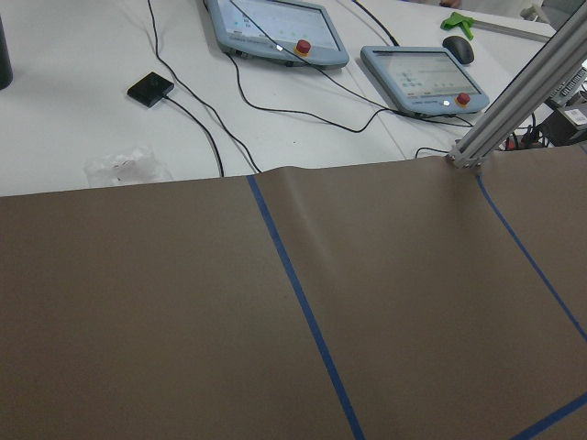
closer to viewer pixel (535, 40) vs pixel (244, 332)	pixel (244, 332)
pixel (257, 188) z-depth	545 millimeters
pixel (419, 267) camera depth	565 millimeters
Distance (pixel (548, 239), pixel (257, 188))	496 millimeters
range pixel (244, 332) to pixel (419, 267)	259 millimeters
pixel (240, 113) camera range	771 millimeters
